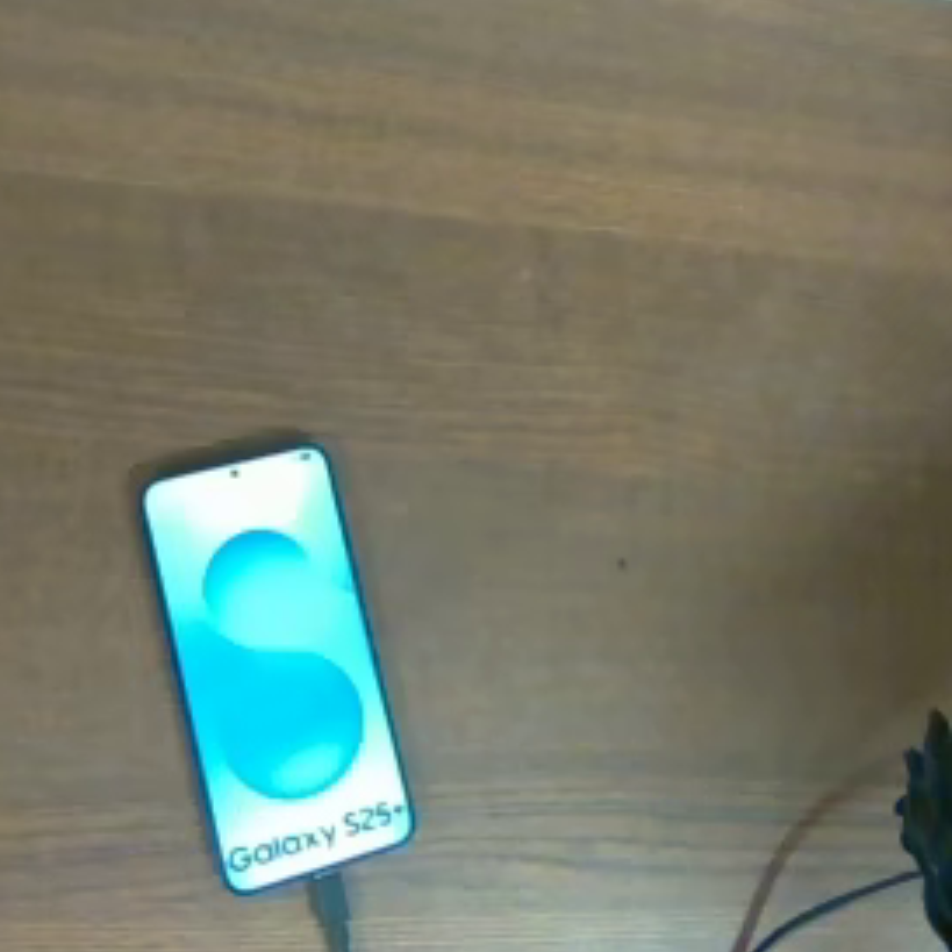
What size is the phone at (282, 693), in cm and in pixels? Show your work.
Actual span ~ 15.9 cm
Endpoints: (229, 462), (323, 870)
Apparent span = sqrt((323 - 229)**2 + (870 - 462)**2) = 419 px
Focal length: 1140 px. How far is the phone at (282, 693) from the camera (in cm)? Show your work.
Depth = focal length * actual span / apparent span = 1140 * 15.9 / 419 = 43.3 cm
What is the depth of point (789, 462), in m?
0.516
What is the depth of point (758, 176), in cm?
53.8
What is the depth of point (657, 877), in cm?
46.5
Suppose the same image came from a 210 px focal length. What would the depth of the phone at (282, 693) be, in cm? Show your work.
Depth = focal length * actual span / apparent span = 210 * 15.9 / 419 = 8.0 cm
